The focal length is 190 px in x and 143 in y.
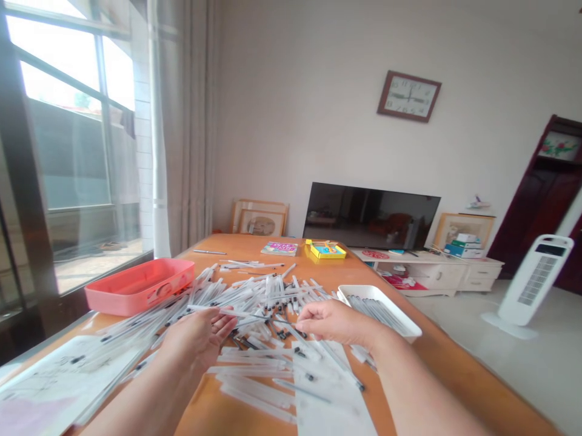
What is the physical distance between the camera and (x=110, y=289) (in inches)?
20.19

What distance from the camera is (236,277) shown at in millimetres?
669

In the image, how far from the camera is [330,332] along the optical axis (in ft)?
0.920

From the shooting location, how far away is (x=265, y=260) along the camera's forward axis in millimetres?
847

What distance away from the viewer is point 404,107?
1702mm

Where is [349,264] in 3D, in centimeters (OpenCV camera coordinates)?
(27.1, 28.5, 85.2)

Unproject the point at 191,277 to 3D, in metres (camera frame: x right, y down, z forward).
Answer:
(-0.295, 0.240, 0.600)

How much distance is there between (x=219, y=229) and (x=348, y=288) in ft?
5.285

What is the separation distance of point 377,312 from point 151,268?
26.26 inches

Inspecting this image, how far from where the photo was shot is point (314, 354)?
34.9 cm

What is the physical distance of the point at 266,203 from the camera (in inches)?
73.13

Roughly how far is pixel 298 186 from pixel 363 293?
132.1 cm

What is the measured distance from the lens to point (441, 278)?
186.3cm

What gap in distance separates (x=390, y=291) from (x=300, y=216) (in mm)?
1232

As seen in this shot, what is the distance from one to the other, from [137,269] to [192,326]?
416 millimetres

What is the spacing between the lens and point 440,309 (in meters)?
1.721

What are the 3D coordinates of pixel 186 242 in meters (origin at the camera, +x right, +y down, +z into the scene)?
(-0.653, 0.213, 1.276)
